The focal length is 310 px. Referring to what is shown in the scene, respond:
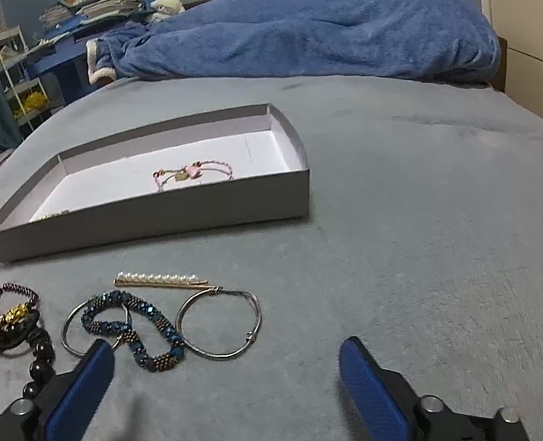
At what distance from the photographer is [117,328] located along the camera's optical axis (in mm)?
146

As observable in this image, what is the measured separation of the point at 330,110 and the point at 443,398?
0.434m

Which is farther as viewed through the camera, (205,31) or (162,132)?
(205,31)

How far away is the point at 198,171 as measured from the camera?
0.287 m

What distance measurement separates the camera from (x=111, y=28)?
111.4 centimetres

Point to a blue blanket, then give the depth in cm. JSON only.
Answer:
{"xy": [307, 29], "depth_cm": 82.5}

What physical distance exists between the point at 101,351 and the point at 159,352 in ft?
0.185

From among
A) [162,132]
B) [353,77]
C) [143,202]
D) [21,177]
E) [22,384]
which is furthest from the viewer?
[353,77]

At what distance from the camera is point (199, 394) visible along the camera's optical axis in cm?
11.9

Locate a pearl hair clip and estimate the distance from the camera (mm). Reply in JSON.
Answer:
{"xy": [159, 279], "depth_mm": 180}

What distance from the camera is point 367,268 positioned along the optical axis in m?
0.180

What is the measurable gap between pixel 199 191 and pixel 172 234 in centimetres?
4.4

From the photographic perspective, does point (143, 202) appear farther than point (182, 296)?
Yes

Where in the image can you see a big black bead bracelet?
(38,358)

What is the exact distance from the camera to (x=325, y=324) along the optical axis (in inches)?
5.88

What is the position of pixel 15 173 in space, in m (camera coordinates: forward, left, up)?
(0.415, 0.459, 0.106)

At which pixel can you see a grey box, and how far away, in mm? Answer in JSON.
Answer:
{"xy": [147, 229], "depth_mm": 211}

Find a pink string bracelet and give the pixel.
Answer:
(192, 172)

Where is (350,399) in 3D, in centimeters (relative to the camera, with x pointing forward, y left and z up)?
(11.4, -3.7, -7.6)

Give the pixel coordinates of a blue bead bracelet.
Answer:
(138, 333)

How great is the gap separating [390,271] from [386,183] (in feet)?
0.366

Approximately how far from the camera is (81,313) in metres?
0.161

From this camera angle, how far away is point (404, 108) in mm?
479
